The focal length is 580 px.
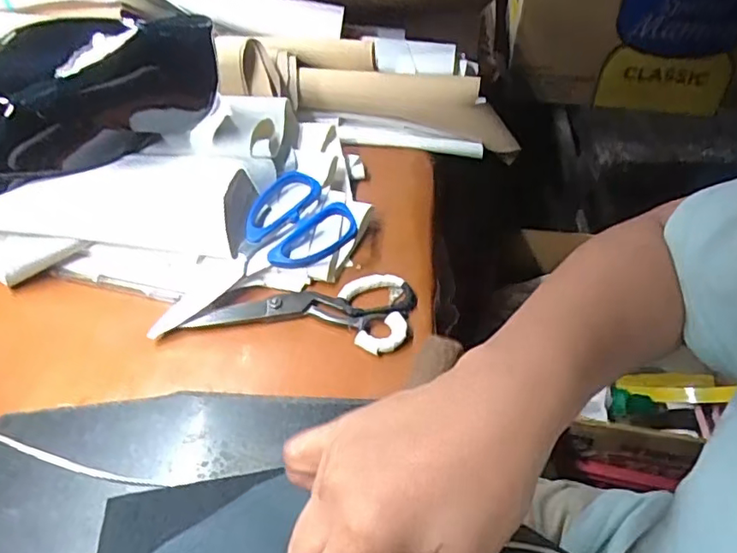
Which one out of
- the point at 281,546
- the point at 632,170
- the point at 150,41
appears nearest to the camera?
the point at 281,546

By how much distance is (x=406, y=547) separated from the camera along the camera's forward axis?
0.707 ft

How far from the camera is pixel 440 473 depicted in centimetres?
22.3

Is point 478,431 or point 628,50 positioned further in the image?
point 628,50

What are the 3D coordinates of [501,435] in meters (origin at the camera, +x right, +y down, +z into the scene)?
(0.053, 0.063, 0.231)

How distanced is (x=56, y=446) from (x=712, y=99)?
107.6 cm

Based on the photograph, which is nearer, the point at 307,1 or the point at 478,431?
the point at 478,431

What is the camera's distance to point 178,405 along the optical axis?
0.380 metres

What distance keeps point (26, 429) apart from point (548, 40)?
36.03 inches

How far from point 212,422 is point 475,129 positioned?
0.379 m

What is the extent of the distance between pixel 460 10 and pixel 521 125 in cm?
32.8

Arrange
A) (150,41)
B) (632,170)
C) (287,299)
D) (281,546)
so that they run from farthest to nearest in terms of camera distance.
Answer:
1. (632,170)
2. (287,299)
3. (150,41)
4. (281,546)

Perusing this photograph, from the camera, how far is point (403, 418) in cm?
25.0

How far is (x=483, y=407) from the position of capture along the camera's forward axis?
0.791 ft

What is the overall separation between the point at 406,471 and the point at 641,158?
103.0 centimetres

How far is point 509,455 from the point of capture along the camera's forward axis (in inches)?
8.97

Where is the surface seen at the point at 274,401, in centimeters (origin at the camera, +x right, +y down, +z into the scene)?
(-6.2, 8.3, 38.1)

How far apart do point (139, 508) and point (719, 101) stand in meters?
1.048

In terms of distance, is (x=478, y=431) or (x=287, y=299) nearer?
(x=478, y=431)

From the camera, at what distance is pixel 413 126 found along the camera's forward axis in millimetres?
594

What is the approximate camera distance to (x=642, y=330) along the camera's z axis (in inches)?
12.06

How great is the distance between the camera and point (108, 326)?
1.478ft

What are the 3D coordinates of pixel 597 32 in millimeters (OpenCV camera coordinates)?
(389, -413, 980)
